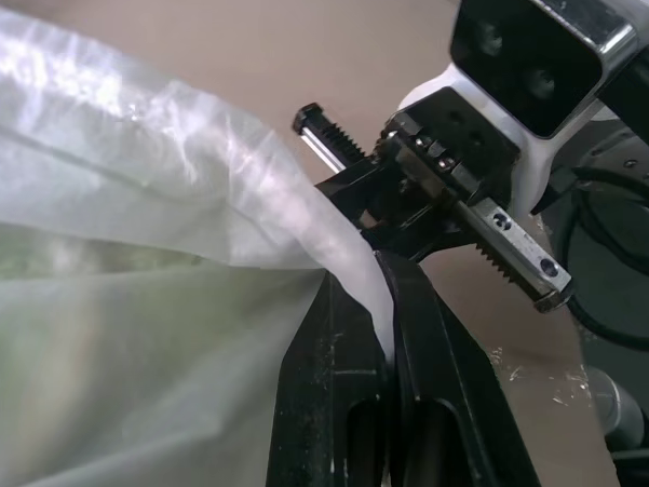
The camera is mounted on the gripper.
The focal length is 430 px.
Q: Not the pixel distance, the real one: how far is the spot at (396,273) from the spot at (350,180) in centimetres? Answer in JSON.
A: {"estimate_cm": 5.5}
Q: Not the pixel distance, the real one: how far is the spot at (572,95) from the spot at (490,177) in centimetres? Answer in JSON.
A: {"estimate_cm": 3.0}
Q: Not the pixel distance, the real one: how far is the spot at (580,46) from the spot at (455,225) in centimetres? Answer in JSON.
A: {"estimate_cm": 6.0}
